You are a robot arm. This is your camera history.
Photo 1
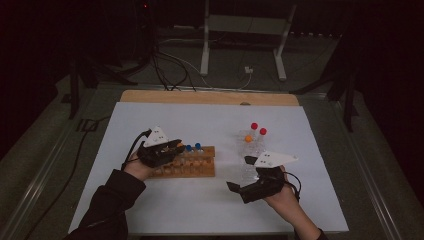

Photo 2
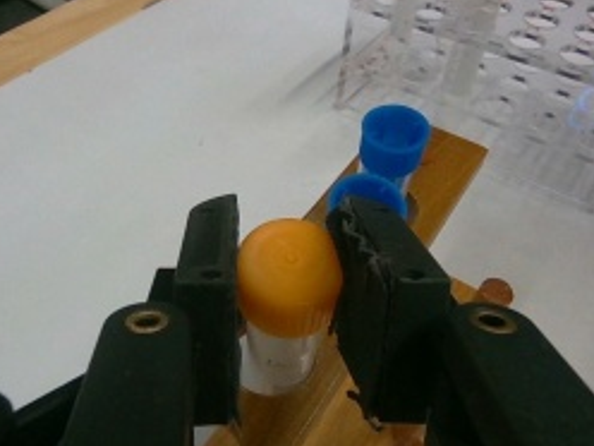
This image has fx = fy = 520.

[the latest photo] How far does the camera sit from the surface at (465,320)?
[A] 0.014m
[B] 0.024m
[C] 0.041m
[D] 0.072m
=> D
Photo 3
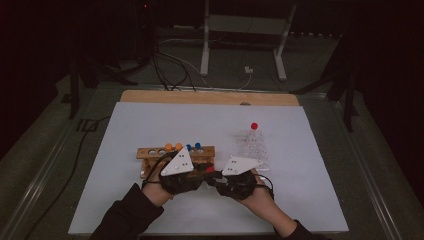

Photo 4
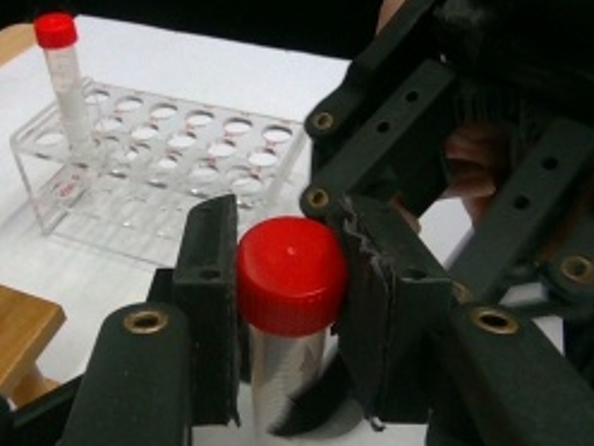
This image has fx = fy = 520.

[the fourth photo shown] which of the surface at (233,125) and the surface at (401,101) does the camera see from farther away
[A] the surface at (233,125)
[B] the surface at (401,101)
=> A
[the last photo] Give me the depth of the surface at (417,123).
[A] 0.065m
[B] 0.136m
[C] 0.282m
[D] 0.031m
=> B
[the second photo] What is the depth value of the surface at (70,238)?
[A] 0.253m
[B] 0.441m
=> A
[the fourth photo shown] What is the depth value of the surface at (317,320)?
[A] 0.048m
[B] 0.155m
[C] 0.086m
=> C
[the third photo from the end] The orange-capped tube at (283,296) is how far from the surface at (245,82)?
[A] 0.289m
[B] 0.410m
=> A
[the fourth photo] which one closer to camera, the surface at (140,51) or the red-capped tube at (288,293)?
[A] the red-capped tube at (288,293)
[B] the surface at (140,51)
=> A
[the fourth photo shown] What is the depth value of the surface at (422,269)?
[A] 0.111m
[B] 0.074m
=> B
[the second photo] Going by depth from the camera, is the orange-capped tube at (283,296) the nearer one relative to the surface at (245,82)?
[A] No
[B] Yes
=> B
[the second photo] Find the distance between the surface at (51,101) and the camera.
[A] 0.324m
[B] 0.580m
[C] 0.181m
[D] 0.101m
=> A
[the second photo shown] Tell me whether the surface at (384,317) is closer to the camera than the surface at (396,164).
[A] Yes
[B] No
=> A
